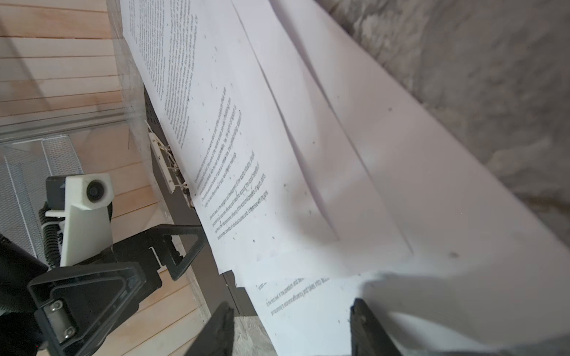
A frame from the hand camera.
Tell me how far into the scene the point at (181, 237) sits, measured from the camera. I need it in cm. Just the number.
30.6
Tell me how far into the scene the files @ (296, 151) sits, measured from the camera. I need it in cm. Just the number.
9.9
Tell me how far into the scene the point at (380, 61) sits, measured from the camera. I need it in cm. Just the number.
6.7
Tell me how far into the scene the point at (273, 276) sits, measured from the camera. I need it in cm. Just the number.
15.9
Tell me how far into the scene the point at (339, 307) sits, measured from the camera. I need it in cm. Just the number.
11.6
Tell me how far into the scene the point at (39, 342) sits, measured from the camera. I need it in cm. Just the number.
25.1
